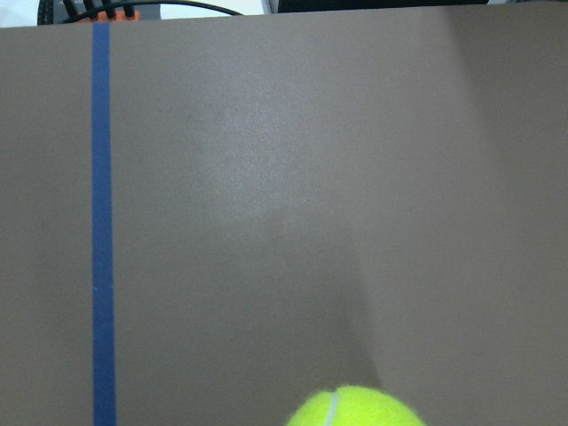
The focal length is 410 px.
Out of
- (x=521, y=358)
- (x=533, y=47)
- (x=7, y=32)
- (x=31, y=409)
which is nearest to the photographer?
(x=31, y=409)

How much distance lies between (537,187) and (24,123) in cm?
31.1

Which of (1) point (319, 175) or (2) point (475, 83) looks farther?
(2) point (475, 83)

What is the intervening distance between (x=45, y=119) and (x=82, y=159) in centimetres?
3.4

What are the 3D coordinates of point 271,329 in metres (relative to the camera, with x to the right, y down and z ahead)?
(-0.007, 0.061, 0.212)

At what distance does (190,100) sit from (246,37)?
2.36 inches

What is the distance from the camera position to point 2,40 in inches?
9.74

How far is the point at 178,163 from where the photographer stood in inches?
9.26

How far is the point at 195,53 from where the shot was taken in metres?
0.260

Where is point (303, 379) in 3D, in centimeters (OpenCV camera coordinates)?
(0.9, 8.5, 20.6)

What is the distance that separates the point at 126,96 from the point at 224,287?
12.9 cm

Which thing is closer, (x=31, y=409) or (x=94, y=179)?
(x=31, y=409)

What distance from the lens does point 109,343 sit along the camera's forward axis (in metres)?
0.201

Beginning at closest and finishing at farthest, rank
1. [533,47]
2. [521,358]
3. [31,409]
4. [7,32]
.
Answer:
[31,409]
[521,358]
[7,32]
[533,47]

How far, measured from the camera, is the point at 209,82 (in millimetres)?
255

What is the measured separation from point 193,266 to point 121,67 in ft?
0.435

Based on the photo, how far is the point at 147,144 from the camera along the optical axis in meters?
0.237

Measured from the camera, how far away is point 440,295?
0.228 meters

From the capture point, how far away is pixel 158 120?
0.796 feet

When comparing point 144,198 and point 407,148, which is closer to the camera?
point 144,198

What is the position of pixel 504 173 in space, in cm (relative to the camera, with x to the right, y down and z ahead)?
(13.9, -2.4, 25.9)

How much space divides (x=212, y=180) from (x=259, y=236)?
42 millimetres

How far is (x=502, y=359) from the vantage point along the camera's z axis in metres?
0.221
